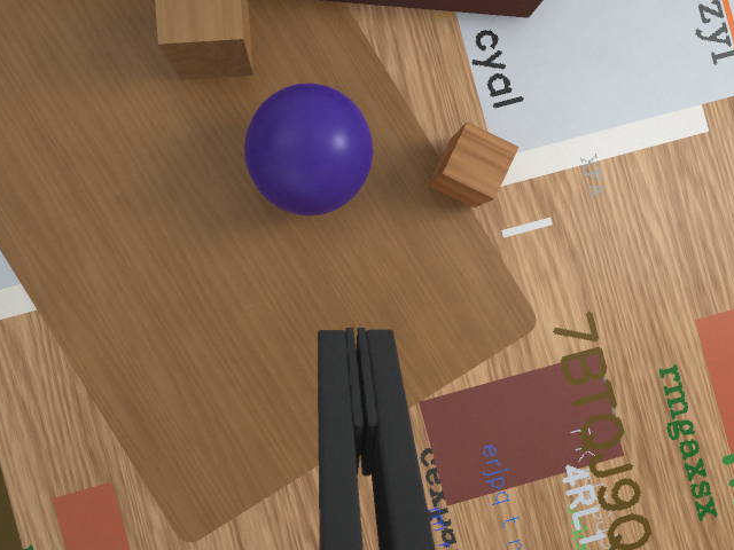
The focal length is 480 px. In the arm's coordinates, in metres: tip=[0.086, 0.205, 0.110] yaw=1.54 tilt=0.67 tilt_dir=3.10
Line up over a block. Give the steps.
Block: pixel (473, 165)
Where the gripper would land if lowered straight down: (328, 310)
Gap right in the picture ≈ 0.078 m
Gap up in the picture ≈ 0.078 m
Picture right, in the arm's axes = (cos(yaw), sin(yaw)) = (cos(1.54), sin(1.54)) = (0.031, 1.000)
Picture up, in the arm's axes = (-sin(yaw), cos(yaw)) = (-1.000, 0.031)
Move = gap right * picture right + gap up * picture up = 0.078 * (0.031, 1.000) + 0.078 * (-1.000, 0.031) = (-0.076, 0.080) m
Target = tip + move = (0.086, 0.205) + (-0.076, 0.080) = (0.010, 0.285) m
Distance to move = sqrt((-0.076)^2 + 0.080^2) = 0.110 m
Lined up already (within 0.02 m)? 0.110 >= 0.02, so no
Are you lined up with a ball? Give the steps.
Ball: pixel (309, 149)
Where the gripper would land if lowered straight down: (328, 310)
Gap right in the picture ≈ -0.010 m
Gap up in the picture ≈ 0.078 m
Picture right, in the arm's axes = (cos(yaw), sin(yaw)) = (cos(1.54), sin(1.54)) = (0.031, 1.000)
Picture up, in the arm's axes = (-sin(yaw), cos(yaw)) = (-1.000, 0.031)
Move = gap right * picture right + gap up * picture up = -0.010 * (0.031, 1.000) + 0.078 * (-1.000, 0.031) = (-0.078, -0.008) m
Target = tip + move = (0.086, 0.205) + (-0.078, -0.008) = (0.008, 0.197) m
Distance to move = sqrt((-0.078)^2 + (-0.008)^2) = 0.078 m
Lined up (within 0.02 m)? 0.078 >= 0.02, so no
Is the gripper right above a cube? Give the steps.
Cube: pixel (205, 37)
Where the gripper would land if lowered straight down: (328, 310)
Gap right in the picture ≈ -0.061 m
Gap up in the picture ≈ 0.140 m
Picture right, in the arm's axes = (cos(yaw), sin(yaw)) = (cos(1.54), sin(1.54)) = (0.031, 1.000)
Picture up, in the arm's axes = (-sin(yaw), cos(yaw)) = (-1.000, 0.031)
Move = gap right * picture right + gap up * picture up = -0.061 * (0.031, 1.000) + 0.140 * (-1.000, 0.031) = (-0.142, -0.057) m
Target = tip + move = (0.086, 0.205) + (-0.142, -0.057) = (-0.056, 0.148) m
Distance to move = sqrt((-0.142)^2 + (-0.057)^2) = 0.153 m
Lined up (within 0.02 m)? 0.153 >= 0.02, so no
